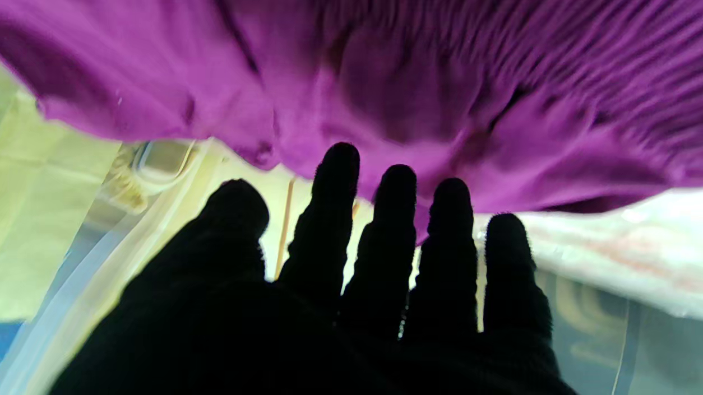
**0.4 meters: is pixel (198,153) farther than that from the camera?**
yes

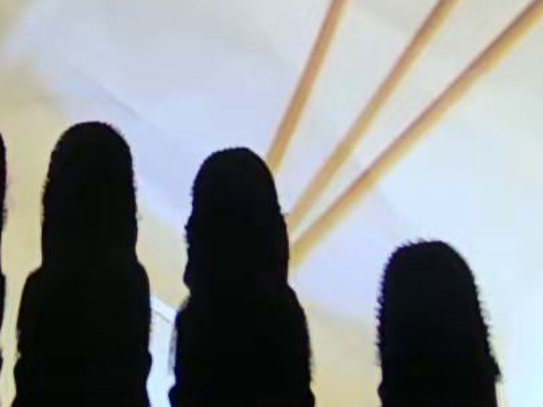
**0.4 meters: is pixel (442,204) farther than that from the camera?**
yes

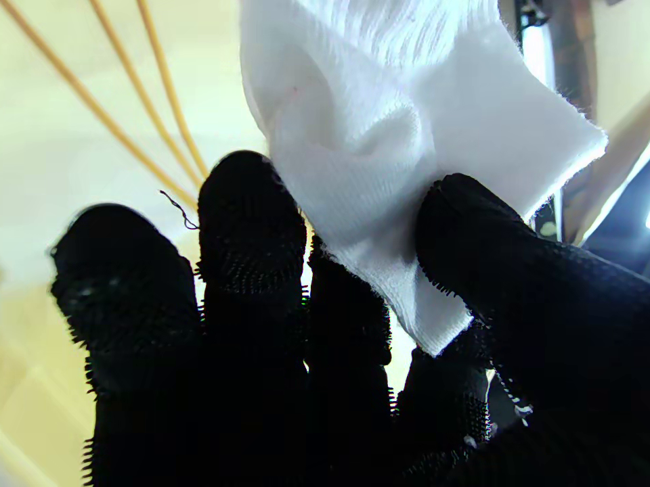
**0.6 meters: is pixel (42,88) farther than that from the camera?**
no

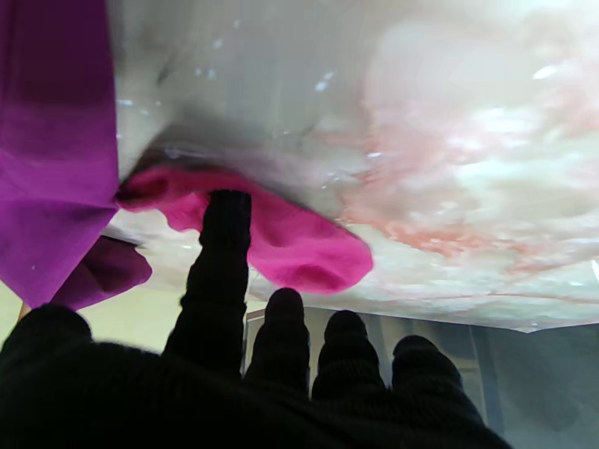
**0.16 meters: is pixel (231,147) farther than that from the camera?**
no

